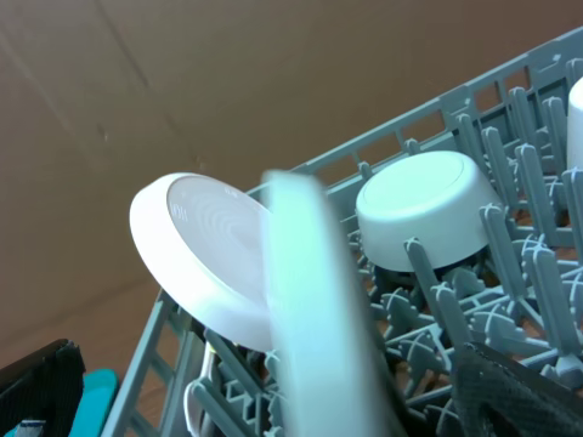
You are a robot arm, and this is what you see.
[INFO] depth gap the surface at (33, 209) vs the surface at (123, 373): 5.9 inches
[INFO] depth reading for the surface at (264, 40): 21.0 inches
[INFO] the surface at (132, 364) z-depth: 11.1 inches
[INFO] viewer distance to the surface at (62, 177): 23.6 inches
[INFO] the surface at (242, 130) depth (from camera): 22.9 inches
[INFO] the surface at (313, 103) depth (from camera): 22.5 inches
[INFO] straight-line distance the surface at (62, 177) to the surface at (123, 373): 12.8 inches
[INFO] the surface at (264, 40) to the surface at (242, 130) straight line: 5.0 inches
